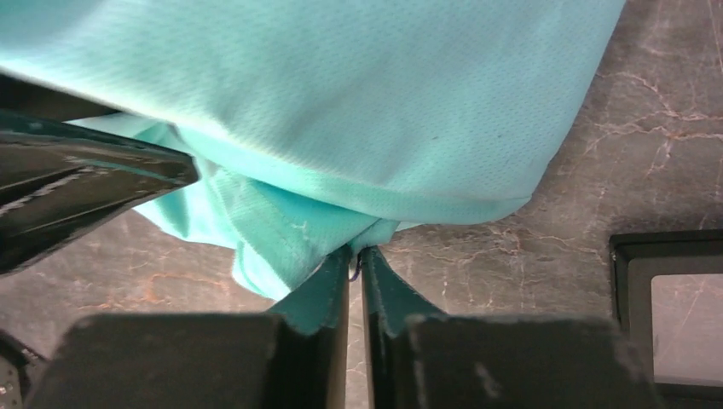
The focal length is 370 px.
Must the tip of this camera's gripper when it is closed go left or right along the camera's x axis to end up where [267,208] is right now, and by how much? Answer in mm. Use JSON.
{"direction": "left", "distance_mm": 31}

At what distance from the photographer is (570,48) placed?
108mm

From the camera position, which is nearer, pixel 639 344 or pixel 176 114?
pixel 176 114

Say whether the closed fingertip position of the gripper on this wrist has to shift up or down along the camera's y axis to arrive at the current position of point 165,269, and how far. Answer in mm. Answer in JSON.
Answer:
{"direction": "down", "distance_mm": 25}

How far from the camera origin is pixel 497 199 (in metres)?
0.126

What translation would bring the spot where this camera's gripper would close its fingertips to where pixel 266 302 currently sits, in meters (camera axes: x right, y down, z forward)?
(-0.052, 0.039, 0.063)

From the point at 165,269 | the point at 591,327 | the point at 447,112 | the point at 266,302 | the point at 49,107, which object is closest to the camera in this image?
the point at 591,327

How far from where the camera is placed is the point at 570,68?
0.110 m

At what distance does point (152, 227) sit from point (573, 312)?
0.236m

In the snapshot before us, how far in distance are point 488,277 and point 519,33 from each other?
9.8cm

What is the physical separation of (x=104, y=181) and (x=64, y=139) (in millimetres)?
21

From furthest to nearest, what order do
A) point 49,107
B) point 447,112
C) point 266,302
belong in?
point 266,302, point 49,107, point 447,112

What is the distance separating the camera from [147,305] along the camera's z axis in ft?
0.836

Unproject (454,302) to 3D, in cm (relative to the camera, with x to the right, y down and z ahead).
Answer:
(4.4, 4.4, 16.9)

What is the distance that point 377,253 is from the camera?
12.7cm

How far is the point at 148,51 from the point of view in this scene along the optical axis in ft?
0.264

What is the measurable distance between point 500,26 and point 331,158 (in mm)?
61

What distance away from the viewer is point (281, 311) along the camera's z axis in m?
0.079

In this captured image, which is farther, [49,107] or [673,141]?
[49,107]

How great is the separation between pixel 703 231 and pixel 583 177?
4.2 centimetres

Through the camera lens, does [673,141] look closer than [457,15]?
No

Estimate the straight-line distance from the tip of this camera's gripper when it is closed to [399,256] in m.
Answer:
0.032

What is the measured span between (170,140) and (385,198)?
107 millimetres

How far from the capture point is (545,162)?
12.2 centimetres

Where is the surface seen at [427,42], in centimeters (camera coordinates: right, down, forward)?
(1.9, -4.5, 10.1)

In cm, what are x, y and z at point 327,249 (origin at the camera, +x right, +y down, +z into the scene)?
(-1.1, 1.4, 12.3)

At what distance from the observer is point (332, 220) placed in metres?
0.126
